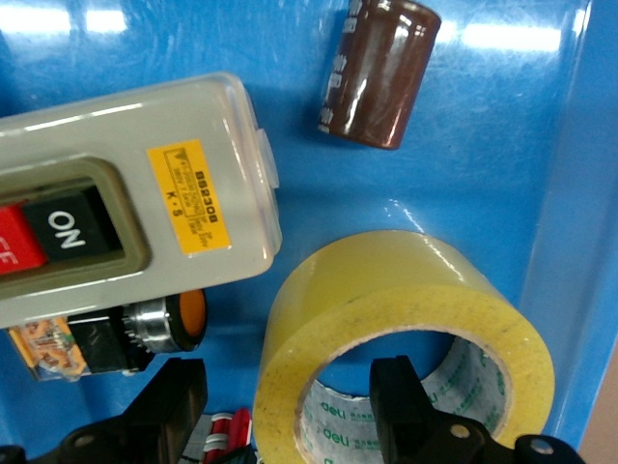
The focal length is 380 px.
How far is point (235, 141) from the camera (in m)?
0.098
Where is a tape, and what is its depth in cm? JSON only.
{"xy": [374, 284], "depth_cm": 12.1}
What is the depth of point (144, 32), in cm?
12.9
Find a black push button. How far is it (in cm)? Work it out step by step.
Pixel: (70, 221)
Opposite edges: (37, 237), (108, 214)
Apparent span = √((108 − 37)² + (237 − 214)²) = 75 px
Actual span ≈ 2.0 cm
Depth = focal length × actual span ÷ apparent span = 380 × 2.0 ÷ 75 = 10.1 cm
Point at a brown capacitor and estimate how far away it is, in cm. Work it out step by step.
Pixel: (389, 34)
Opposite edges: (335, 57), (420, 82)
Apparent span = √((420 − 335)² + (82 − 57)²) = 89 px
Actual span ≈ 2.8 cm
Depth = focal length × actual span ÷ apparent span = 380 × 2.8 ÷ 89 = 12.0 cm
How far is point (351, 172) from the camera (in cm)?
15.0
